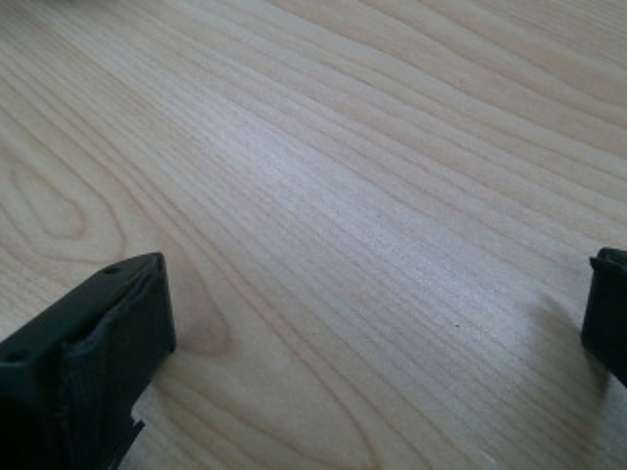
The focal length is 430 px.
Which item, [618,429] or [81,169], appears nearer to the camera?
[618,429]

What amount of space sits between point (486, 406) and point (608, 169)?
0.083 metres

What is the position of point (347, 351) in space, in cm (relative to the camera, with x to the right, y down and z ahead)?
(0.9, 2.9, 10.6)

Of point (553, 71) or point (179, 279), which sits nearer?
point (179, 279)

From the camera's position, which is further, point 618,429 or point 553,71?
point 553,71

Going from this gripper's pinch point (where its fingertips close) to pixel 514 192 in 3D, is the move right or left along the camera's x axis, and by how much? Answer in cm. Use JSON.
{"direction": "right", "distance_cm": 4.4}

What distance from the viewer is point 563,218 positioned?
119mm

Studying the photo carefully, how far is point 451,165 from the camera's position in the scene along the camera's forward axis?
0.419 feet

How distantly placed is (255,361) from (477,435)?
56mm

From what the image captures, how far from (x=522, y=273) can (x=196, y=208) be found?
9.3cm

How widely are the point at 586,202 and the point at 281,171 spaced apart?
0.299ft

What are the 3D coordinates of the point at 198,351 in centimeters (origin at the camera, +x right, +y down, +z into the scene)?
(-2.8, 2.9, 10.8)

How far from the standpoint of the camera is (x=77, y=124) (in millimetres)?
138

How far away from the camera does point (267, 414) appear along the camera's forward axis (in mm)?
101

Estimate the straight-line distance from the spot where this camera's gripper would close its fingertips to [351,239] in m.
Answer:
0.010

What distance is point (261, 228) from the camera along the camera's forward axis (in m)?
0.122

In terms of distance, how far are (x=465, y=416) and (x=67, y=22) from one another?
18.3cm

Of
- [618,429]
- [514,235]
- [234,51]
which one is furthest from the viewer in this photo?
[234,51]

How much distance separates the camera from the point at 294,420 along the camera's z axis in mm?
101

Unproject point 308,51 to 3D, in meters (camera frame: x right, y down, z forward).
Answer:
(-0.001, -0.064, 0.150)

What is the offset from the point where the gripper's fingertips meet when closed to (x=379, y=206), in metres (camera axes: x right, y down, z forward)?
(0.003, -0.015, 0.011)

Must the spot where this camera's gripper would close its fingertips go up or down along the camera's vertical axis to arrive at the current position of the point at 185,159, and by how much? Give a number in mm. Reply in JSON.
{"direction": "up", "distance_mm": 29}

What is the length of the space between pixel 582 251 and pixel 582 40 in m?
0.086

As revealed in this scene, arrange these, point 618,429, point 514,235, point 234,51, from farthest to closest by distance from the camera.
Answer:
1. point 234,51
2. point 514,235
3. point 618,429

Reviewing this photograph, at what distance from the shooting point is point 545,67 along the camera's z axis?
14.3 centimetres

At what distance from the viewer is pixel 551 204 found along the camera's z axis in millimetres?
121

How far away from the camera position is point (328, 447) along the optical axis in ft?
0.321
